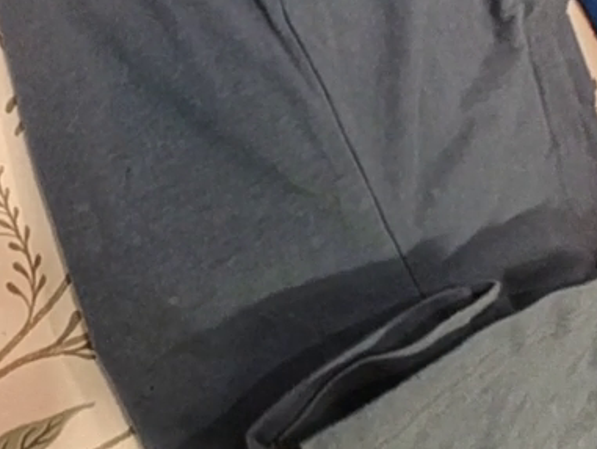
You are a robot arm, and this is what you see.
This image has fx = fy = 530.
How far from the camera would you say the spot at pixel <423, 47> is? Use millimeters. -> roughly 182 mm
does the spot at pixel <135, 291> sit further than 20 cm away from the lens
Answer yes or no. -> no
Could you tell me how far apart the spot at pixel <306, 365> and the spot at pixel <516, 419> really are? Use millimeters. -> roughly 99 mm
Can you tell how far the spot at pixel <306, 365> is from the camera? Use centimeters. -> roughly 13.6 cm
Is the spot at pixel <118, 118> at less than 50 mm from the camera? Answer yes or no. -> no
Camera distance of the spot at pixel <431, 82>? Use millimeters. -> roughly 184 mm
